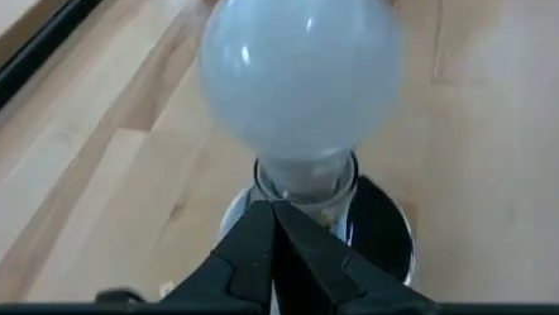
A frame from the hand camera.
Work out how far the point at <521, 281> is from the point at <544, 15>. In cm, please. 21.9 cm
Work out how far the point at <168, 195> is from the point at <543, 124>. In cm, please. 23.1 cm
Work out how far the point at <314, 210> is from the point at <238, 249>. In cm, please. 7.9 cm
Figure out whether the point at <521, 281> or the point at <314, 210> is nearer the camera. the point at <314, 210>
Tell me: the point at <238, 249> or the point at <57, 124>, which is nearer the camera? the point at <238, 249>
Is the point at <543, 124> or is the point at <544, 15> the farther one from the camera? the point at <544, 15>
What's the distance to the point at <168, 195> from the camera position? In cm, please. 25.4 cm
